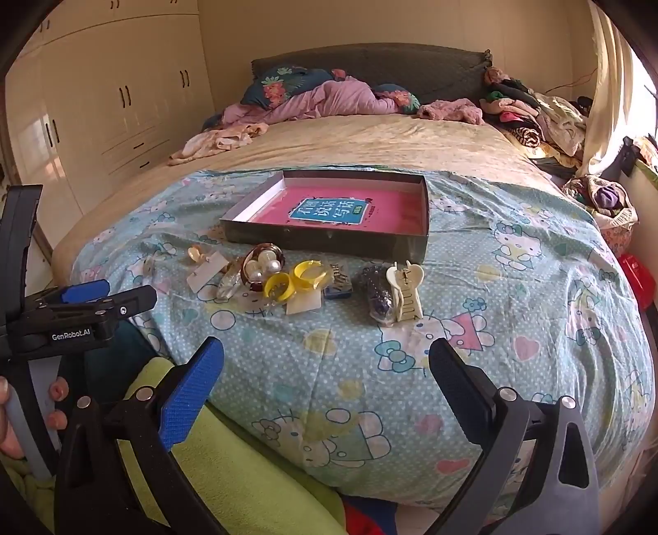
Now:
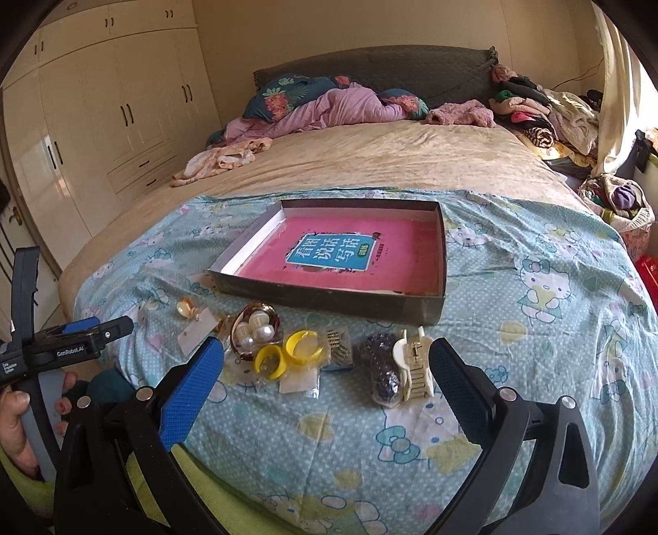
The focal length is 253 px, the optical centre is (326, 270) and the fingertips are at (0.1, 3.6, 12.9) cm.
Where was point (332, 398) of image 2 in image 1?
[334, 318]
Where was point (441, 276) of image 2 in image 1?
[425, 224]
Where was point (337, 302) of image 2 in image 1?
[336, 244]
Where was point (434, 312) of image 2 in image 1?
[419, 252]
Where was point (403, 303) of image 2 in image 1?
[393, 245]
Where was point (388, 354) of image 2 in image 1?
[382, 278]
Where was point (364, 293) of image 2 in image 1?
[362, 231]
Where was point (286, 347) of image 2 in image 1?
[294, 272]
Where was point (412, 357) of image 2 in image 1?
[403, 279]
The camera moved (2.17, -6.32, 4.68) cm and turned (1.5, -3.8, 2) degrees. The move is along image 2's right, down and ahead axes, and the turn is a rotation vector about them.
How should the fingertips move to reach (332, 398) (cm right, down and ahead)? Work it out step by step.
Same point in image 1: (334, 318)
Lens distortion: too large to triangulate
Estimated depth ≈ 21.5 cm
Right of the camera ≈ 0.6 cm
Down from the camera ≈ 12.1 cm
From the fingertips = (right, down, depth) - fingertips = (0.6, 12.1, 21.5) - (0.1, 3.6, 12.9) = (0.5, 8.5, 8.6) cm
Is that point where the fingertips would close? no
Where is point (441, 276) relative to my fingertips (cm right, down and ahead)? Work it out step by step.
Same point in image 1: (425, 224)
Lens distortion: too large to triangulate
Estimated depth ≈ 27.2 cm
Right of the camera ≈ 13.3 cm
Down from the camera ≈ 0.7 cm
From the fingertips = (right, down, depth) - fingertips = (13.3, 0.7, 27.2) - (0.1, 3.6, 12.9) = (13.2, -2.9, 14.3) cm
Is that point where the fingertips would close? no
